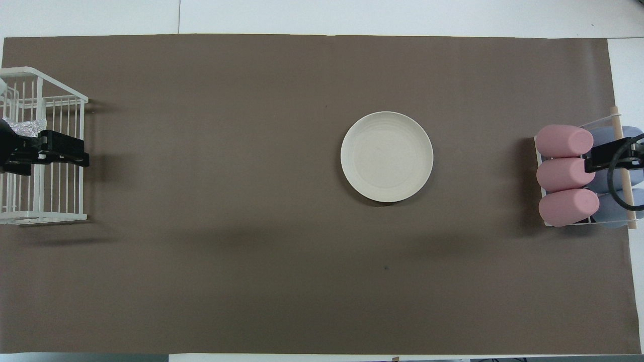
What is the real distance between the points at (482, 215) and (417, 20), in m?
0.533
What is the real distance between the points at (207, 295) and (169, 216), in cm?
21.3
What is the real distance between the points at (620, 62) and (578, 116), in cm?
18.5
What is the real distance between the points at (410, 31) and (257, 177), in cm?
55.1
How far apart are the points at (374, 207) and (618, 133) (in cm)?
51.9
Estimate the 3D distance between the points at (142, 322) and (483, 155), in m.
0.925
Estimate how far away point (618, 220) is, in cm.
72.0
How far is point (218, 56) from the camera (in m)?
0.892
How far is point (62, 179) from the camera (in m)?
0.851
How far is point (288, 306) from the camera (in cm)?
82.2
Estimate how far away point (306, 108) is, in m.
0.881
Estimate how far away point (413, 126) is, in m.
0.850
